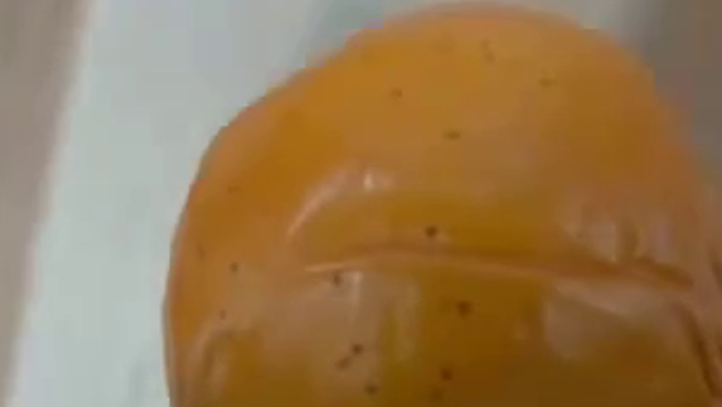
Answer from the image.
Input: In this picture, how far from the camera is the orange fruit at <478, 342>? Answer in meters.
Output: About 0.059 meters
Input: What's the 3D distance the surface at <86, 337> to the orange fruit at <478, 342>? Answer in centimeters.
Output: About 14.5 centimeters
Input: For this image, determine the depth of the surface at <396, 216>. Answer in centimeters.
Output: About 6.2 centimeters
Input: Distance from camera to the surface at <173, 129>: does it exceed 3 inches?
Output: Yes
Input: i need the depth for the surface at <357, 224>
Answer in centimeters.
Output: About 6.3 centimeters
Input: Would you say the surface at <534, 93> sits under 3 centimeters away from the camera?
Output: No
